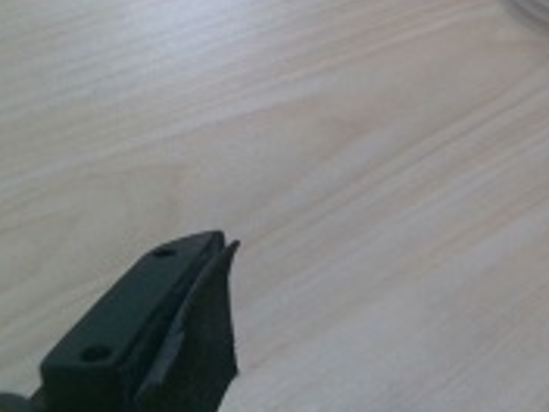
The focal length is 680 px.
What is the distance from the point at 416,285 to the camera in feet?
0.55

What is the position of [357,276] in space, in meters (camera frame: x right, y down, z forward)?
(0.021, 0.018, 0.171)

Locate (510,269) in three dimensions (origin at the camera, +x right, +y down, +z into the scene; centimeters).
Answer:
(6.1, 1.7, 16.9)

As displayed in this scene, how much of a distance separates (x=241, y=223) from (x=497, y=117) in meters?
0.09

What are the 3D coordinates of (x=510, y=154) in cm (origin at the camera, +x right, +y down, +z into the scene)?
(7.0, -1.5, 19.4)

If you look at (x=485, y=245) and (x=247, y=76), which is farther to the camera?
(x=247, y=76)

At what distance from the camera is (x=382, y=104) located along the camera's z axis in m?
0.21

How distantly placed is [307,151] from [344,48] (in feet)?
0.16

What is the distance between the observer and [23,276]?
0.17 meters

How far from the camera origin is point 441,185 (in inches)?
7.39

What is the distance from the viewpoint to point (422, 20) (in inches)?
9.18

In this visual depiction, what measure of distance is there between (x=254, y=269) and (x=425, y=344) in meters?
0.05

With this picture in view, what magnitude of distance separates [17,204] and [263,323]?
73 mm

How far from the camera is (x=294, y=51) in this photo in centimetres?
22.3

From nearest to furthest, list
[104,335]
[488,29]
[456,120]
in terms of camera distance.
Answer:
[104,335], [456,120], [488,29]

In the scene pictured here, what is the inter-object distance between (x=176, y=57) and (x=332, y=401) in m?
0.12

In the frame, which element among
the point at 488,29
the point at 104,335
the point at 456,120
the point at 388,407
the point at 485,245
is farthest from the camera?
the point at 488,29

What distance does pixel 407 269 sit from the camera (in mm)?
171

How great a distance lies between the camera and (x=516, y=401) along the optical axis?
0.15 m

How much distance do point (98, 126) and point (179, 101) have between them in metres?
0.02

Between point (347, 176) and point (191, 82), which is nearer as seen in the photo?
point (347, 176)

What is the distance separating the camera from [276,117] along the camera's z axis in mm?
205

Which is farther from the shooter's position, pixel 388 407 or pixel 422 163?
pixel 422 163
